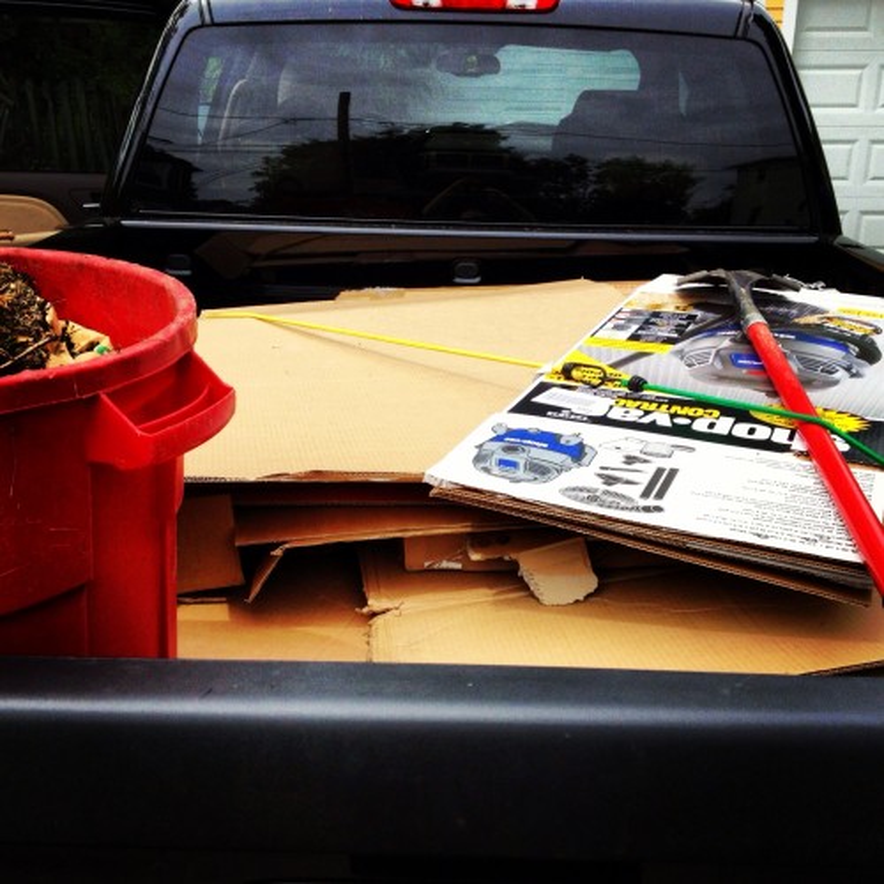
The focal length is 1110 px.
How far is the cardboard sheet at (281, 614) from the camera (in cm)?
113.5
